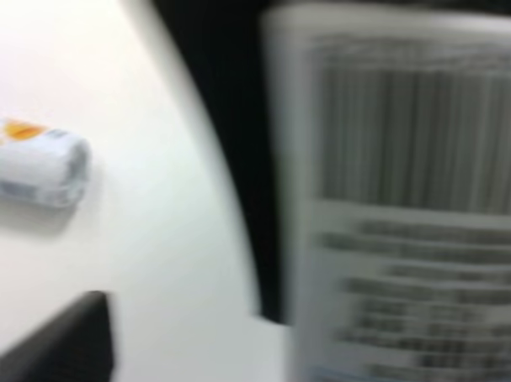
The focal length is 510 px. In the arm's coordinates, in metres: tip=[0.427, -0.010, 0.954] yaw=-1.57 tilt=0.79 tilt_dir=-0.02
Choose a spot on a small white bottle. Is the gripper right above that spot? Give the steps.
Small white bottle: pixel (38, 164)
Spot straight below the gripper: (275, 373)
Error right in the image ≈ -0.135 m
Error up in the image ≈ 0.115 m
Image right, in the arm's axes = (cos(yaw), sin(yaw)) = (cos(-1.57), sin(-1.57)) = (0.001, -1.000)
Image up, in the arm's axes = (-sin(yaw), cos(yaw)) = (1.000, 0.001)
Move = error right × image right + error up × image up = -0.135 × (0.001, -1.000) + 0.115 × (1.000, 0.001) = (0.115, 0.135) m
New position = tip + move = (0.427, -0.010) + (0.115, 0.135) = (0.542, 0.125) m
Length of the move = √(0.115² + 0.135²) = 0.177 m
Lined up (within 0.02 m)? 0.177 ≥ 0.02, so no
